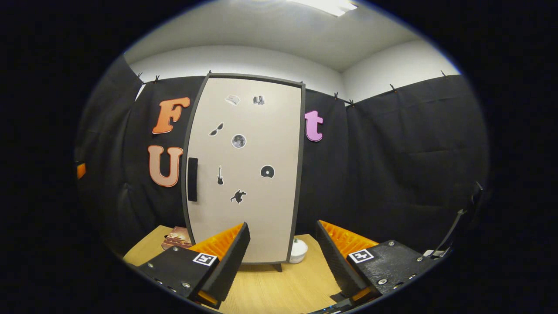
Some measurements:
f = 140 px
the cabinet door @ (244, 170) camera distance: 17.2 inches
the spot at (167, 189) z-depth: 30.5 inches
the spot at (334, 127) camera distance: 48.0 inches
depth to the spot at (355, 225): 38.9 inches
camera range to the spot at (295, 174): 18.9 inches
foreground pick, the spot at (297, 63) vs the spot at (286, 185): the spot at (286, 185)
